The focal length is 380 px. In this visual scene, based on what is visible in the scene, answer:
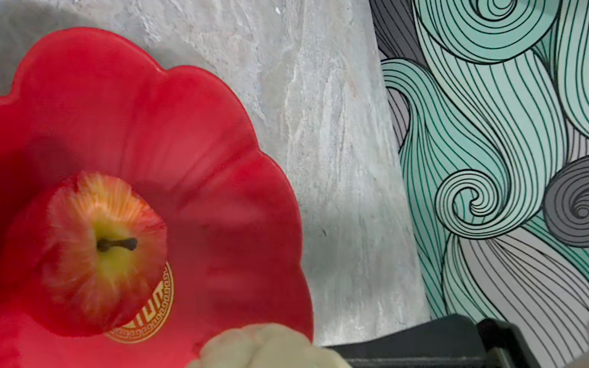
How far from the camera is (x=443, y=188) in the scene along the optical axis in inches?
29.04

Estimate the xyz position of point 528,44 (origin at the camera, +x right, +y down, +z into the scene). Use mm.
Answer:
(358, -200, 673)

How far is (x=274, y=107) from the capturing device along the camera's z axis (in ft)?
1.311

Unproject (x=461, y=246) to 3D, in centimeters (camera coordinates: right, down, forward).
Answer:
(29.0, 10.8, 72.5)

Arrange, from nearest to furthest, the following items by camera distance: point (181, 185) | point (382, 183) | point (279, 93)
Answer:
point (181, 185) → point (279, 93) → point (382, 183)

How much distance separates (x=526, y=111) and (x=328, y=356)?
681mm

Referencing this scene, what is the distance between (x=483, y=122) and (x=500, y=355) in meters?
0.604

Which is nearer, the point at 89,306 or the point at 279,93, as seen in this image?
the point at 89,306

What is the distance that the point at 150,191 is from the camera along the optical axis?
0.806 ft

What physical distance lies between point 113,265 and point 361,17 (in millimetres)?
628

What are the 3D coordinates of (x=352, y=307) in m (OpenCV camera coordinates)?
(0.064, 0.138, 0.454)

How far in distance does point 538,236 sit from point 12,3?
0.737 metres

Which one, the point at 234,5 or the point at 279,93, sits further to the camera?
the point at 279,93

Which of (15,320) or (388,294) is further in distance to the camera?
(388,294)

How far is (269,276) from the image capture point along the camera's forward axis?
0.288 metres

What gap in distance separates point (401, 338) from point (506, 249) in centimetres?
62.1

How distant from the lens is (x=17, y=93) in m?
0.145

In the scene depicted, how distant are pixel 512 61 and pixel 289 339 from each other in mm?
703

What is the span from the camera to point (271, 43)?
419 mm

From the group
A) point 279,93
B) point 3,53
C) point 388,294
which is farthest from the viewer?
point 388,294

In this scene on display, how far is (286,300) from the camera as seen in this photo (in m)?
0.287

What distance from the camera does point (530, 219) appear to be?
0.675 metres

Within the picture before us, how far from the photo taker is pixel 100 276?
0.141 meters
